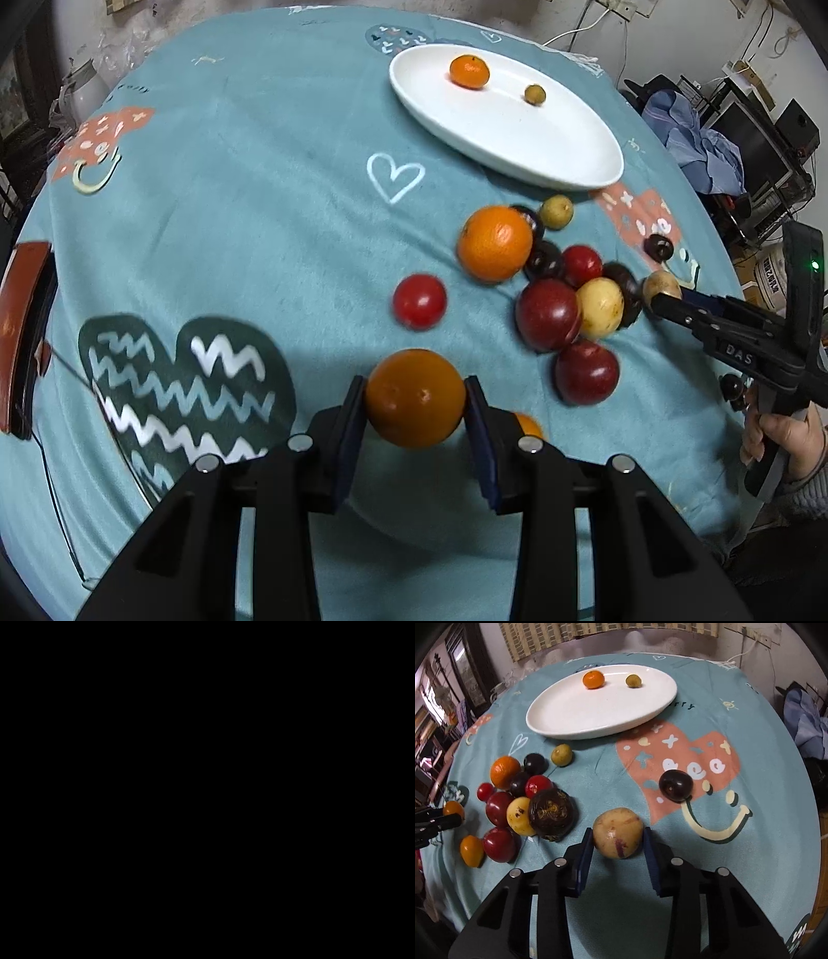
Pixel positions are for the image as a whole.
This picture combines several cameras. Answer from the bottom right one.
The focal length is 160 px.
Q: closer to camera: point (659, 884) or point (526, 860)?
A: Point (659, 884) is the nearer one.
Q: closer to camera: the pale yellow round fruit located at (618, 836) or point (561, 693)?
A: The pale yellow round fruit located at (618, 836) is the nearer one.
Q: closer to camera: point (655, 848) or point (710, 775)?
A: Point (655, 848) is the nearer one.
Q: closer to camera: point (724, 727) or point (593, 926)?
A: Point (593, 926) is the nearer one.
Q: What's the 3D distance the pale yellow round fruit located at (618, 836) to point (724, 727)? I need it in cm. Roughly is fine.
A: It's about 20 centimeters.
